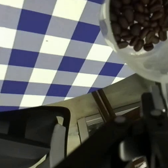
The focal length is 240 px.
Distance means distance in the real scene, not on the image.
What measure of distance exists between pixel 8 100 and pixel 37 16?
200mm

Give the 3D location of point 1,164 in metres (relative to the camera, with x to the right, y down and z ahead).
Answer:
(-0.363, 0.361, 1.213)

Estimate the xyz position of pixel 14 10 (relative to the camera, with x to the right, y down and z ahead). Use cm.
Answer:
(-9.6, -10.5, 36.7)

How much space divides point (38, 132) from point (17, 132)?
14.5 centimetres

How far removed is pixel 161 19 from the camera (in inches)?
7.85

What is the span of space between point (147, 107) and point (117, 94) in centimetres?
187.6

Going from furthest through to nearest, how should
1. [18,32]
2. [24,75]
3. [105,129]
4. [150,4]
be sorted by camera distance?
[24,75] → [18,32] → [150,4] → [105,129]

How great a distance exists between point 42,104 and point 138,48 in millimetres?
359

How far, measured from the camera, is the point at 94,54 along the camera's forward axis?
17.90 inches

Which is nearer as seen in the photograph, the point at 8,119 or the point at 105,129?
the point at 105,129

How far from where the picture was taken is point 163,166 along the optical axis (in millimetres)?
86

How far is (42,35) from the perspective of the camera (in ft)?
1.332

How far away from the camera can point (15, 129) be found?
0.864 m

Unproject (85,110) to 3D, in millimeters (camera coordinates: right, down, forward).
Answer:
(15, 200, 1880)

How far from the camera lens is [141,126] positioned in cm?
12.1

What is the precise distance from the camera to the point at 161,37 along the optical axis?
0.685 ft

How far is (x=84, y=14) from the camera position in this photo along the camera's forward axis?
388 mm

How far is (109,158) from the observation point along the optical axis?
0.337 ft

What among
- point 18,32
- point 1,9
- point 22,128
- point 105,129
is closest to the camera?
point 105,129

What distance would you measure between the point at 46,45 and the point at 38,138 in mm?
646

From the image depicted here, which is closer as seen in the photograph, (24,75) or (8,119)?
(24,75)

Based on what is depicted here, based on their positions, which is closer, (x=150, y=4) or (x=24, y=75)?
(x=150, y=4)

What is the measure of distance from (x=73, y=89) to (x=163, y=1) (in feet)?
1.139
